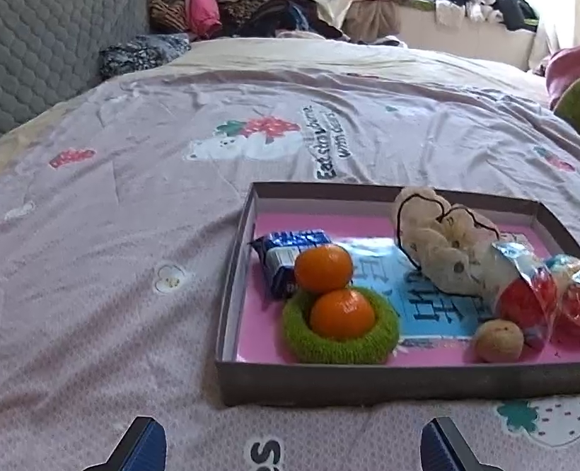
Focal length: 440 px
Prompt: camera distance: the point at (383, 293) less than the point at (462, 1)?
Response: yes

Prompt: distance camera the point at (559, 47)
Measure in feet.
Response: 7.6

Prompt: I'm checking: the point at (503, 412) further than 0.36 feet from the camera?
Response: yes

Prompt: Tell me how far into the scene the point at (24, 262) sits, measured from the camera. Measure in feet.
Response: 1.1

